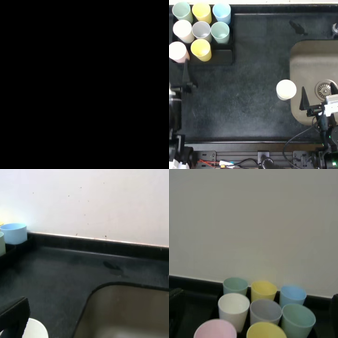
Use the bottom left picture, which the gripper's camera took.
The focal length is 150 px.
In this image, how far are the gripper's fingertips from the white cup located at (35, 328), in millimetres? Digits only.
214
